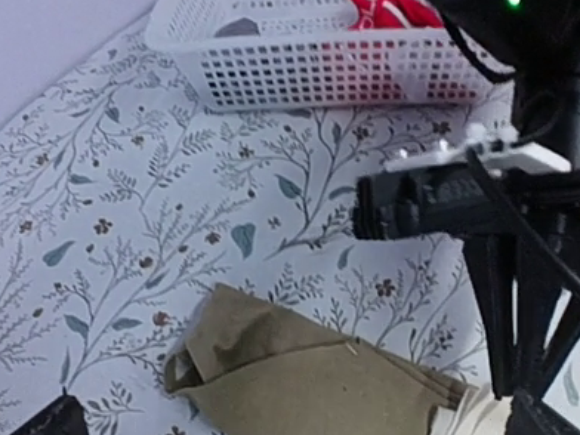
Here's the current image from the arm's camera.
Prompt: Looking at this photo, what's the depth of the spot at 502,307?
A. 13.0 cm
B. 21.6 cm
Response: B

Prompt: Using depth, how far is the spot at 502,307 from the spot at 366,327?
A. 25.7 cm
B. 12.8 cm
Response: B

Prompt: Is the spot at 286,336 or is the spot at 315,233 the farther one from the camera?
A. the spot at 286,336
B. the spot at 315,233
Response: B

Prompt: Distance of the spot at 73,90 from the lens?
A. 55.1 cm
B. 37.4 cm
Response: A

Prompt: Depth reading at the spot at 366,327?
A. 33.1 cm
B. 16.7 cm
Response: A

